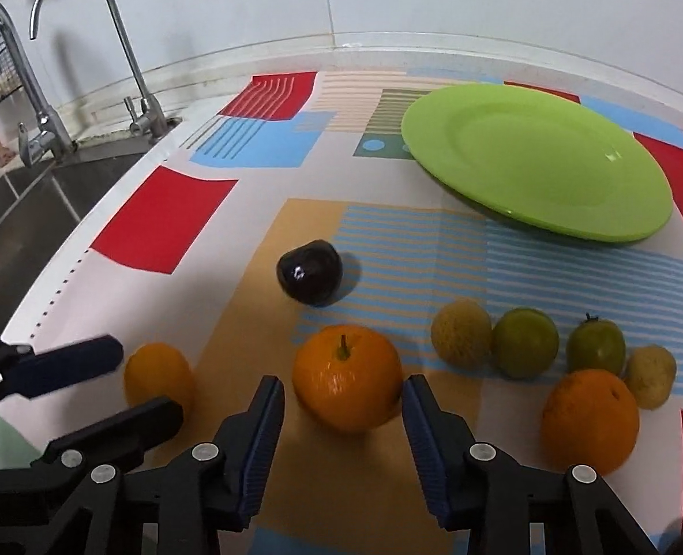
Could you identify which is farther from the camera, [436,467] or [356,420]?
[356,420]

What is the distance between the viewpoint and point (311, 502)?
112mm

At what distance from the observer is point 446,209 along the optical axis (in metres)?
0.205

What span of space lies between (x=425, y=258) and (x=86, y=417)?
19.8 centimetres

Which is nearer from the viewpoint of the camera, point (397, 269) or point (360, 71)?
point (397, 269)

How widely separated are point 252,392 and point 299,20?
394 millimetres

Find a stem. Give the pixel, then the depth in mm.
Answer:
(344, 353), 113 mm

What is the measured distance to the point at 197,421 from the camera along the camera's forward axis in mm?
137

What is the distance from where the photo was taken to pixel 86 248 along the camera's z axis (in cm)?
20.9

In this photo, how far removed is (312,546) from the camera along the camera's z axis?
0.330 ft

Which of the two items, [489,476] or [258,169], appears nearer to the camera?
[489,476]

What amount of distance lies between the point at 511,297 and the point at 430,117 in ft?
0.542

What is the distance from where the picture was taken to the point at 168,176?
26.0 cm

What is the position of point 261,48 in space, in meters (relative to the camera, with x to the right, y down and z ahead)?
(-0.099, -0.284, 0.366)

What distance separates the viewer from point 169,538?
0.043 metres

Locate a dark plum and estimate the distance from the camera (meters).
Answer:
(309,270), 0.156 meters

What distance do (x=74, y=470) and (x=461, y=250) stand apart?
19.0cm

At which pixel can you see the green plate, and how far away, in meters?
(534,164), 0.221 meters

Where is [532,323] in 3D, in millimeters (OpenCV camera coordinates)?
(74, 17, 123)

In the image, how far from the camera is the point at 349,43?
34.0cm
